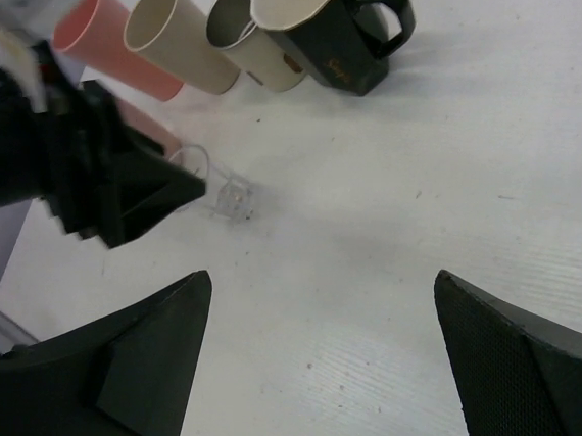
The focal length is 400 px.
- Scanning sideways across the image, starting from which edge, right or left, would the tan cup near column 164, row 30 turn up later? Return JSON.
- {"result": "right"}
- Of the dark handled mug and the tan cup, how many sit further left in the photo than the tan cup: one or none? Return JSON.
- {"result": "none"}
